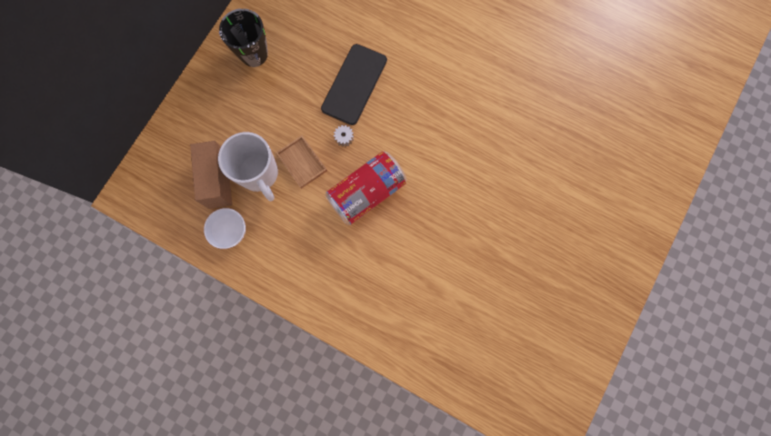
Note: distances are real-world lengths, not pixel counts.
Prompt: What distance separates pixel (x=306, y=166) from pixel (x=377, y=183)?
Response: about 144 millimeters

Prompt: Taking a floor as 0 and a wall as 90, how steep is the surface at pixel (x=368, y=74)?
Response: about 0 degrees

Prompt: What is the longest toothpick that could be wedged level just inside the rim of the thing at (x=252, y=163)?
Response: about 74 millimeters

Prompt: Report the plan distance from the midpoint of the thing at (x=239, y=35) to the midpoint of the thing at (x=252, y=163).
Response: about 219 millimeters

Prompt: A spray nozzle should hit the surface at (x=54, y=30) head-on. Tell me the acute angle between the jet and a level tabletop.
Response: about 0 degrees

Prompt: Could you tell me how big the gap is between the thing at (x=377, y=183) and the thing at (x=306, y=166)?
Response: about 42 millimeters

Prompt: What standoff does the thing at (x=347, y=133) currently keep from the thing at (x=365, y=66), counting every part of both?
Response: about 9 millimeters

